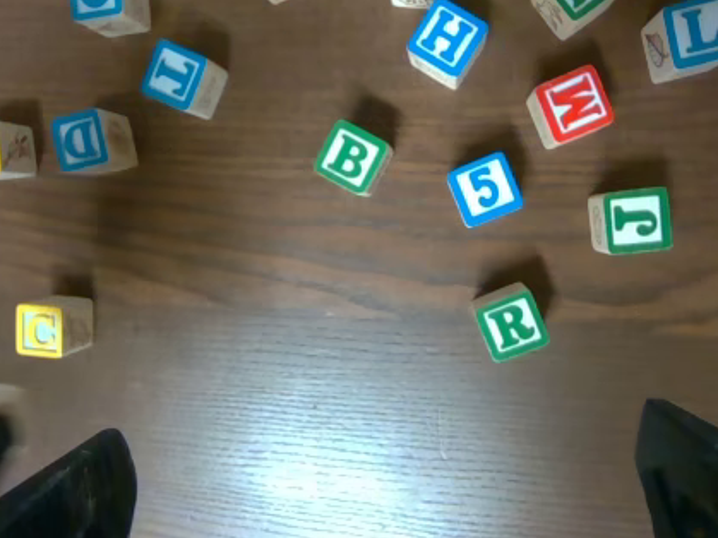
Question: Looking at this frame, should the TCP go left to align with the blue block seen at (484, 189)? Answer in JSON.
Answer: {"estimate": false}

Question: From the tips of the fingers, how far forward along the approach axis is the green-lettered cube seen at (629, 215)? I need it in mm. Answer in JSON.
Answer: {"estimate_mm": 183}

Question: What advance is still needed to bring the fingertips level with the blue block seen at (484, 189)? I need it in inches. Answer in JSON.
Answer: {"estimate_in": 7.7}

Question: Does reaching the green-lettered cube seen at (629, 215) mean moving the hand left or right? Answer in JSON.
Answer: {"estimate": "right"}

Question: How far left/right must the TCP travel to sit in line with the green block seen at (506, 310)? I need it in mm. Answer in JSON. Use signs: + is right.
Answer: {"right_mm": 70}

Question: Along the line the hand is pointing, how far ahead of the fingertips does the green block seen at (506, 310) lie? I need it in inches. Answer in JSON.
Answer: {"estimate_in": 6.8}

